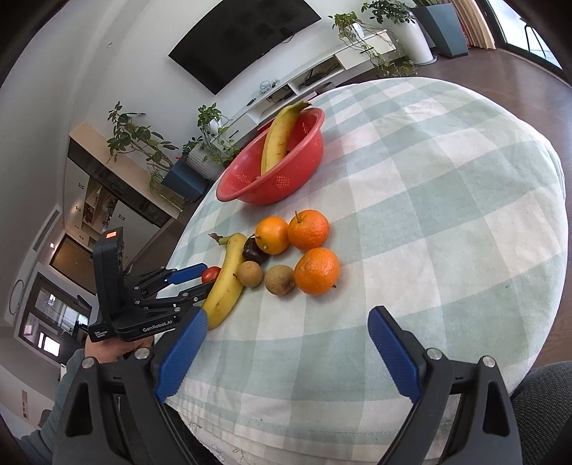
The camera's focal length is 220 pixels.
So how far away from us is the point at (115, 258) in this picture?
16.3 cm
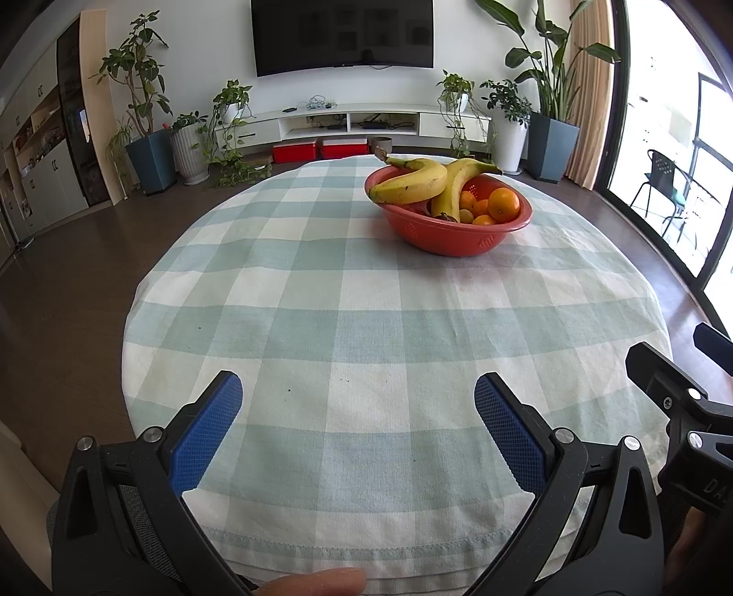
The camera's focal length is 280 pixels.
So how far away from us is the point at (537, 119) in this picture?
155.9 cm
